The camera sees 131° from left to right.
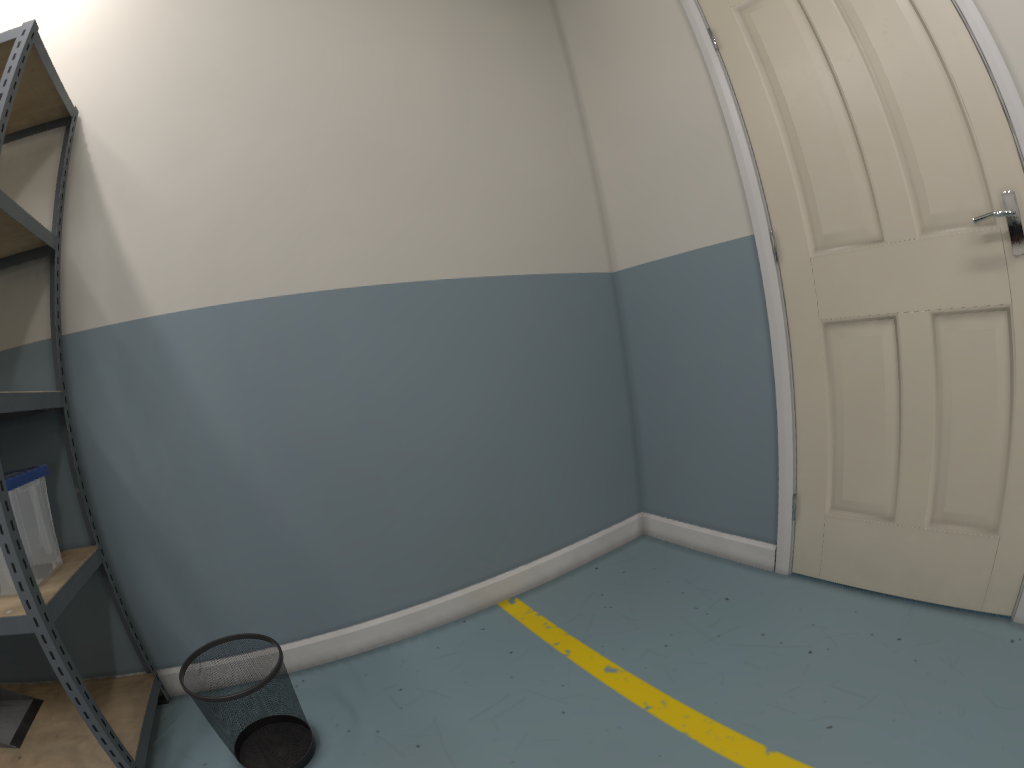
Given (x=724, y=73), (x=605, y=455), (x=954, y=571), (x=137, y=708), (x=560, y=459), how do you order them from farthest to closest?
(x=605, y=455)
(x=560, y=459)
(x=724, y=73)
(x=954, y=571)
(x=137, y=708)

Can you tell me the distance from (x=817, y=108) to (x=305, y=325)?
1568 mm

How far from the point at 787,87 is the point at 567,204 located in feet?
3.015

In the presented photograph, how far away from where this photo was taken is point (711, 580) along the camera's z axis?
1.309 meters

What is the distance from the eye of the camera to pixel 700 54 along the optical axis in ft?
3.695

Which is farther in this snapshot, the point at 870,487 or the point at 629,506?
the point at 629,506

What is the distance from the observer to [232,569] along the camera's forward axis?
1.015 m

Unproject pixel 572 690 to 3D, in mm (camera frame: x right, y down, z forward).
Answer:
(151, 767, 936)

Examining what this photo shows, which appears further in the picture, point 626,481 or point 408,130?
point 626,481

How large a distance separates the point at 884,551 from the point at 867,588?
141mm

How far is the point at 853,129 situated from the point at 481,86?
1.271m

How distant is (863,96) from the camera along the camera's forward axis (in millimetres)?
748

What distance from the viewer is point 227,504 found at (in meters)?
1.023

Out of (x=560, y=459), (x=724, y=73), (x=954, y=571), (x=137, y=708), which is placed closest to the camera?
(x=137, y=708)

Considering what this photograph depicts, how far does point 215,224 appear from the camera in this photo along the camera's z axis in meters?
1.003

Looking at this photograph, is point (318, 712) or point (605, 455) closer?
point (318, 712)

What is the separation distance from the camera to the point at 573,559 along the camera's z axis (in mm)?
1595

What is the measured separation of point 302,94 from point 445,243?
70.0cm

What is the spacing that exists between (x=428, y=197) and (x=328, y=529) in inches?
41.63

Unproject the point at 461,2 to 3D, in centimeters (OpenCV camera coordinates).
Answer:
(-20.9, -157.6, 137.7)

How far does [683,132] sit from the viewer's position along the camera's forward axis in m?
1.287

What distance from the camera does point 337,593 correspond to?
3.836ft

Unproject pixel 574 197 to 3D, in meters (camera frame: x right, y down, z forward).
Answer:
(0.243, -0.725, 1.633)
